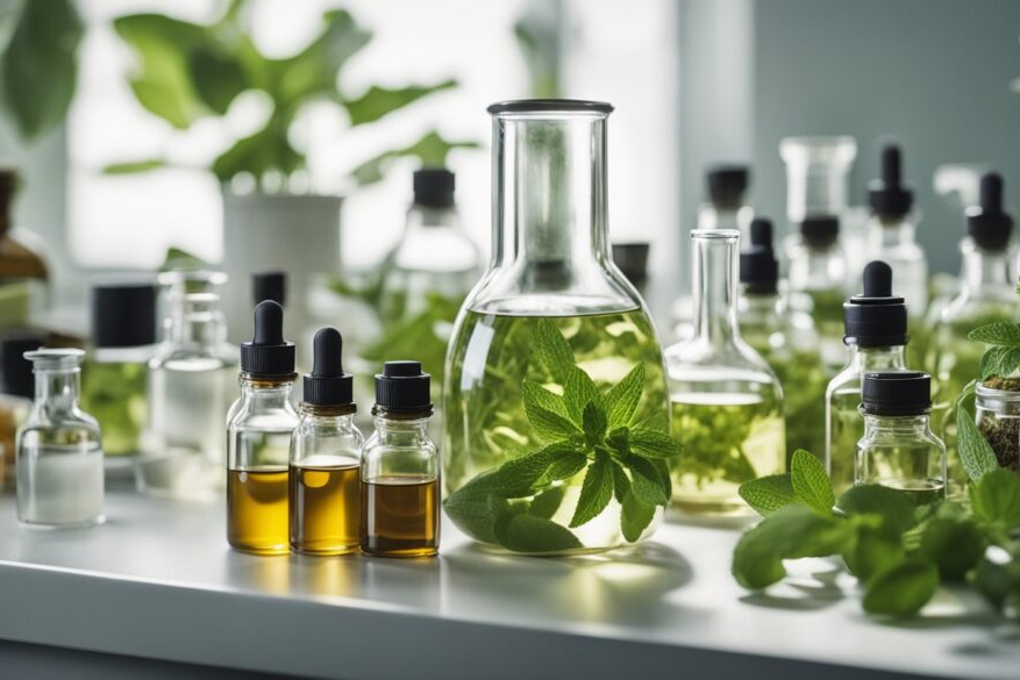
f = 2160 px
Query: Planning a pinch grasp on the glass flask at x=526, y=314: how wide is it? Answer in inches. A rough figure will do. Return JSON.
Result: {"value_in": 3}
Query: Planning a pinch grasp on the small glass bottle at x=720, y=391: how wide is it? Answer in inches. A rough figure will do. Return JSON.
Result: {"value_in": 2}
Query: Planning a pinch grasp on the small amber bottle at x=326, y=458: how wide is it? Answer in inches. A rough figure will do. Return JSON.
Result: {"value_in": 1}
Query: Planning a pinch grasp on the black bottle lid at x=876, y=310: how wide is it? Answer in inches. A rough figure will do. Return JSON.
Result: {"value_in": 1}
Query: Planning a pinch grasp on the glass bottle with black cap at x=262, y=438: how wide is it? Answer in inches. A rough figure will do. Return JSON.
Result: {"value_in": 1}
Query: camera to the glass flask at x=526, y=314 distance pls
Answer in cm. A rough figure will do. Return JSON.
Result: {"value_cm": 90}
